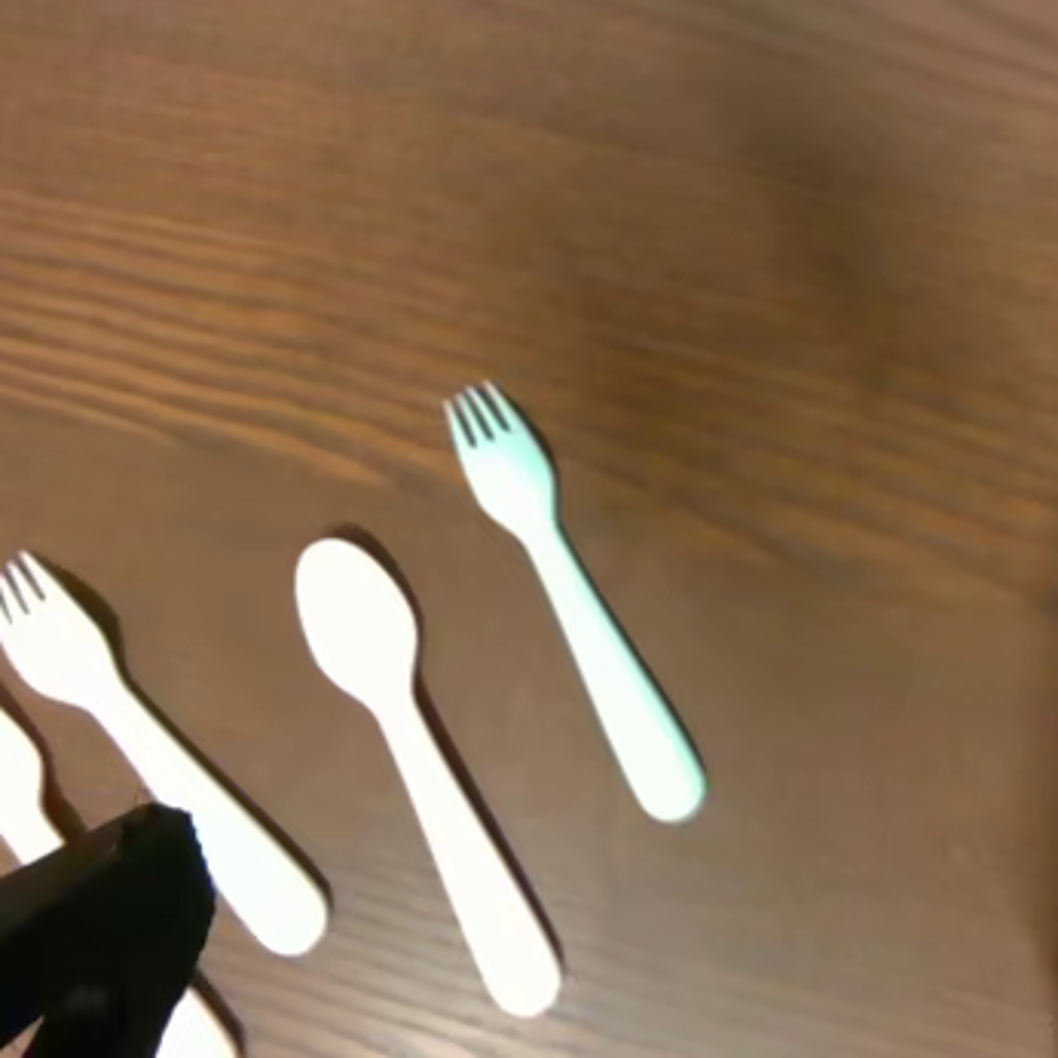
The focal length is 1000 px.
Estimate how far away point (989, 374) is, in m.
0.355
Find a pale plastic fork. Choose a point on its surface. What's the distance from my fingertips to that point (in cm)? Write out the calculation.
Where the fingertips would meet: at (647, 861), depth ≈ 9.5 cm
Pale plastic fork: at (503, 457), depth ≈ 33.3 cm
Forward = object depth − fingertip depth = 33.3 − 9.5 = 23.8 cm
Right of the fingertips ≈ -5.1 cm
Down from the fingertips ≈ -5.1 cm
Total distance = √(forward² + right² + down²) = √(23.8² + (-5.1)² + (-5.1)²) = 24.9 cm
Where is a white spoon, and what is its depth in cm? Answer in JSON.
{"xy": [359, 625], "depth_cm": 32.2}
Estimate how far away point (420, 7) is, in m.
0.376
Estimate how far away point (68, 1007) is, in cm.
8.0
